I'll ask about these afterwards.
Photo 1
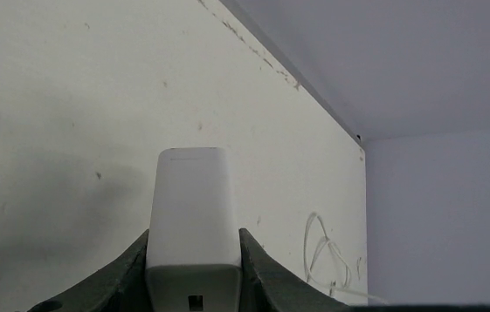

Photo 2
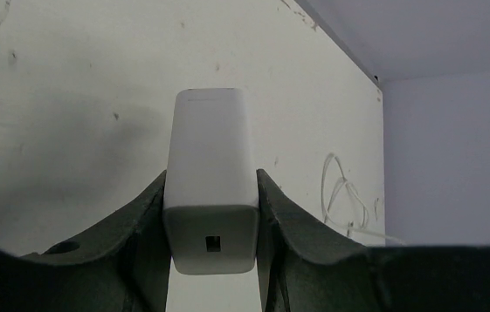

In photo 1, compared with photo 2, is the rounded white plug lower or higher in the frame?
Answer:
lower
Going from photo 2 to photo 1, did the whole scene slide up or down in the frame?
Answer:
down
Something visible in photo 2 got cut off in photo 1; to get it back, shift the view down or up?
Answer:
down
